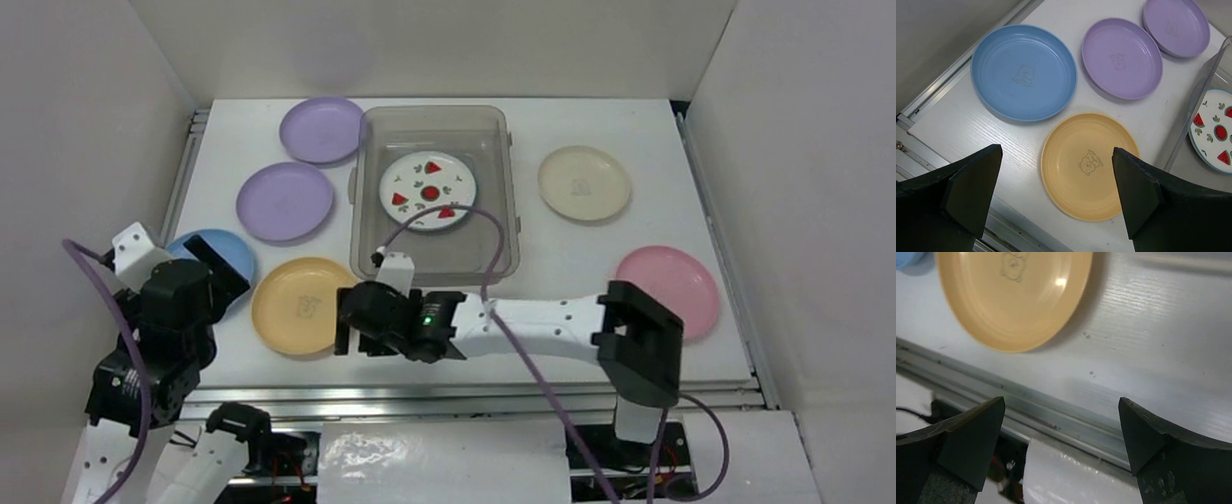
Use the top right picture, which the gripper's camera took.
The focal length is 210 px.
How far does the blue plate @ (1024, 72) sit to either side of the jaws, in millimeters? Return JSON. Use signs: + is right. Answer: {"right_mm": -75}
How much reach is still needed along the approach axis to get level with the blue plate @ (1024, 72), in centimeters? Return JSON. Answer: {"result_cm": 26}
